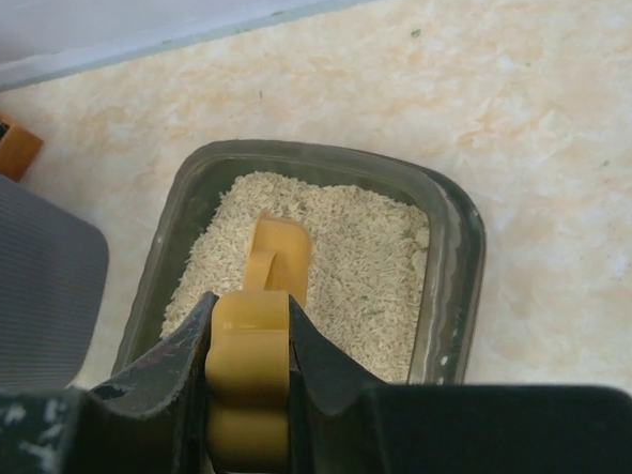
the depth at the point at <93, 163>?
0.546 meters.

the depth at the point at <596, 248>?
0.374 meters.

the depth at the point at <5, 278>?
0.357 meters.

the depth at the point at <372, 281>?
0.393 meters.

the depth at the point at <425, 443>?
0.036 meters.

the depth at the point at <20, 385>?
0.398 meters.

